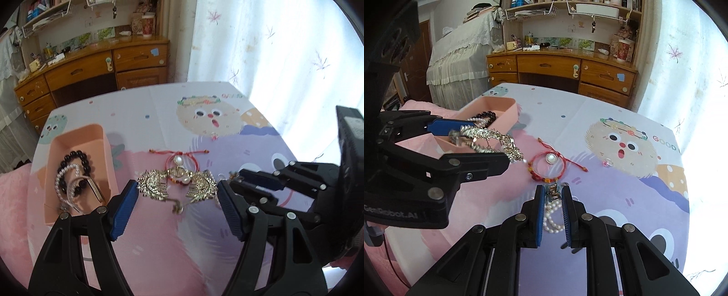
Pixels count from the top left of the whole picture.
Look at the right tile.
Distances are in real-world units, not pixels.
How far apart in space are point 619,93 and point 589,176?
773 millimetres

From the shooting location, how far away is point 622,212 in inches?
7.08

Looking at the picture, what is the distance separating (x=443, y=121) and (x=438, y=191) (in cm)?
10.6

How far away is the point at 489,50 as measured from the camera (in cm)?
97.2

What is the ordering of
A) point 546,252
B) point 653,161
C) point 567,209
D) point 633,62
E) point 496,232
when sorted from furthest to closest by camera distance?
point 633,62
point 653,161
point 546,252
point 567,209
point 496,232

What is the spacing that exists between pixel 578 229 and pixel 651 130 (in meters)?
0.375

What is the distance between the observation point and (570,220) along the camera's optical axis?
0.077m

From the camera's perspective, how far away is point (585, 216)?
78 millimetres

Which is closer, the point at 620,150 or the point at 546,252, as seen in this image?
the point at 546,252

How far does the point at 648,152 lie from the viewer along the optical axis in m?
0.261

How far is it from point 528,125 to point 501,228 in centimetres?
26.5

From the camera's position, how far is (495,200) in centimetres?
19.2

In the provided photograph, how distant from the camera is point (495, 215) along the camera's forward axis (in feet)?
0.579

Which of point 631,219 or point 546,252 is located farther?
point 631,219

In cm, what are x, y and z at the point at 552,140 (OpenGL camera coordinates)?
(0.1, 3.2, -27.6)

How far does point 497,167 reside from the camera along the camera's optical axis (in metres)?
0.100

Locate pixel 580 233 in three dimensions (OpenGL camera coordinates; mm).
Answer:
(16, -44, -70)
